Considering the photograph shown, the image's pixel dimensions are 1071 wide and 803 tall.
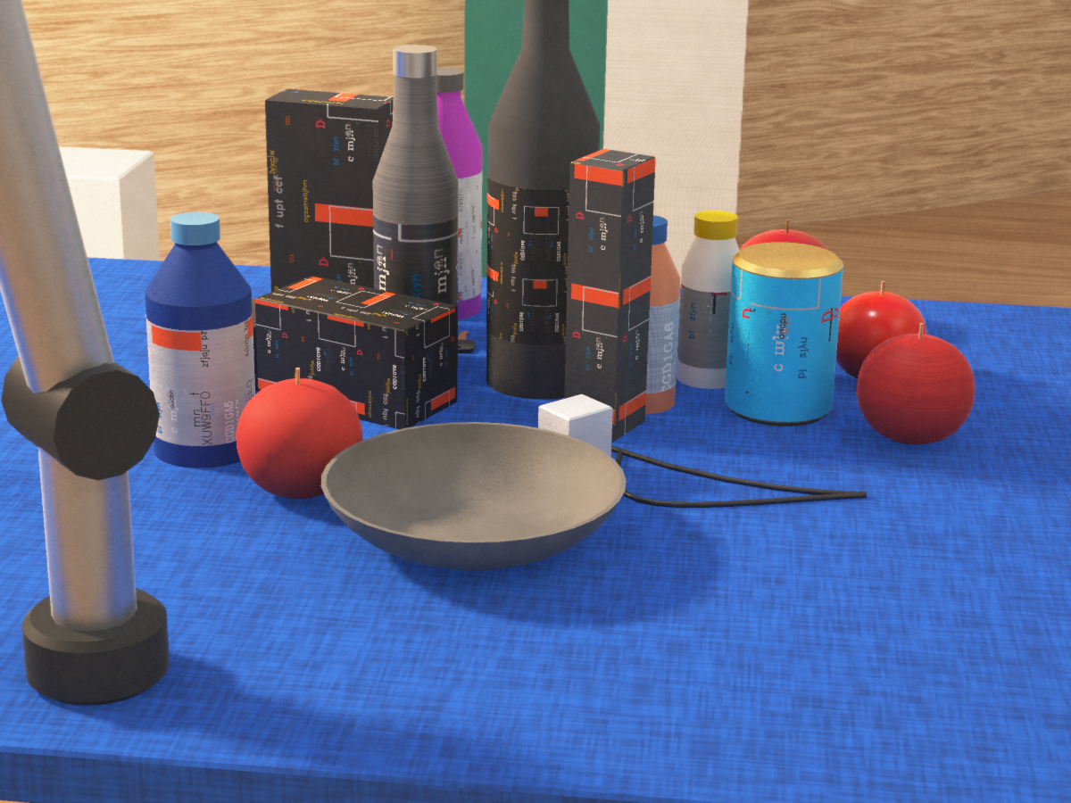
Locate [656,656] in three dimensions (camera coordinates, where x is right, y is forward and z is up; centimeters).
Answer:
(6.3, 100.1, -13.2)

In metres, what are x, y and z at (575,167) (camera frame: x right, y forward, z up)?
(0.025, 1.226, 0.148)

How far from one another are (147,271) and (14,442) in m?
0.378

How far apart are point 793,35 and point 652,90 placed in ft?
3.763

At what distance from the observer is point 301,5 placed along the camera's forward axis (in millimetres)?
3708

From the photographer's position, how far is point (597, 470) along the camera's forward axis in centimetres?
115.3

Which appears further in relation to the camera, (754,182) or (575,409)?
(754,182)

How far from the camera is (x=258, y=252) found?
3835 mm

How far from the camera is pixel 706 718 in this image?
94.3cm

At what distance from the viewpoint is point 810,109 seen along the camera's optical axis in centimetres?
433.1

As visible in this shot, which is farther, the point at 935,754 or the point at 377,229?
the point at 377,229

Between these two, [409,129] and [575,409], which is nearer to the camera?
[575,409]

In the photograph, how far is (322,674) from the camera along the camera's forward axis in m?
0.978

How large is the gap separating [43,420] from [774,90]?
11.575ft

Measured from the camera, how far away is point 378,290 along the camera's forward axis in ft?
4.401

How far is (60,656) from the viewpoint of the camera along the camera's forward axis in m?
0.932

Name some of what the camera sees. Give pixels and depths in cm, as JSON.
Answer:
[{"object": "can", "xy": [783, 333], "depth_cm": 128.0}, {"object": "box", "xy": [610, 282], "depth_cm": 123.9}]

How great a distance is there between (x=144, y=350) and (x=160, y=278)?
0.241 meters
